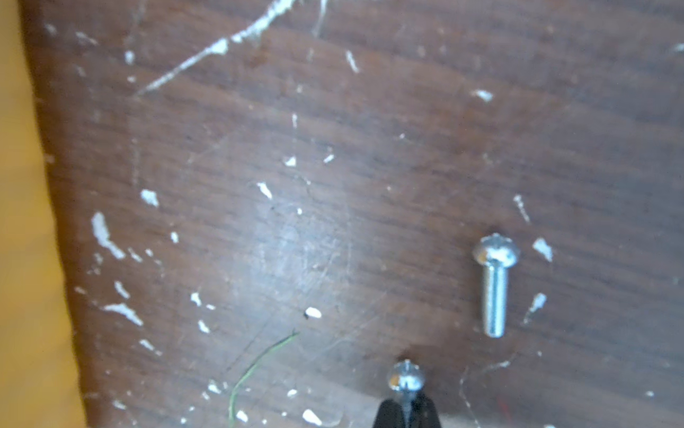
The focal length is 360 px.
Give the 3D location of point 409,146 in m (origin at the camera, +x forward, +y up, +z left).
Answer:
(0.077, 0.014, -0.015)

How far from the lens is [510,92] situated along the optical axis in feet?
0.225

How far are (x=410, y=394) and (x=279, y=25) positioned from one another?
8.9cm

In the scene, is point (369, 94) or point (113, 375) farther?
point (113, 375)

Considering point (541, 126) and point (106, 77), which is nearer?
point (541, 126)

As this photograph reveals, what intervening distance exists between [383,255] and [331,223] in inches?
0.57

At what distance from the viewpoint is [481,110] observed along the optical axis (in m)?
0.071

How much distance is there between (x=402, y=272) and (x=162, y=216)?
0.063m

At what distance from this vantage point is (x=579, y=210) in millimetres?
71

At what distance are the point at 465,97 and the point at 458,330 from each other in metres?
0.053

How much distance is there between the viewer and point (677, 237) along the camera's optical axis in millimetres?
67

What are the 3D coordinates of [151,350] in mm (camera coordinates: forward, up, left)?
(116, -38, 55)

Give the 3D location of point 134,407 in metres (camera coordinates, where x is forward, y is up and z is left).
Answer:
(0.126, -0.058, 0.065)

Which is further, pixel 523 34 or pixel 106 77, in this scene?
pixel 106 77

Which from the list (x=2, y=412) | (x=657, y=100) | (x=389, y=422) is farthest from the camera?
(x=2, y=412)

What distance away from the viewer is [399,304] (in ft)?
0.294

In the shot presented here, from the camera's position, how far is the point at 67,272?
11.4 cm

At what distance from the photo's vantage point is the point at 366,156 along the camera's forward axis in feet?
0.264

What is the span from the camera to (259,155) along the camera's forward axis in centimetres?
8.7

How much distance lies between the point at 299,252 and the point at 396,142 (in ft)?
0.117

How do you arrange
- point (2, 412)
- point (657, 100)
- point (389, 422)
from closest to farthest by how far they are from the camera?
point (657, 100)
point (389, 422)
point (2, 412)

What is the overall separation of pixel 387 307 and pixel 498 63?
0.059 m

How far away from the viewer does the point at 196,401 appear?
118 millimetres
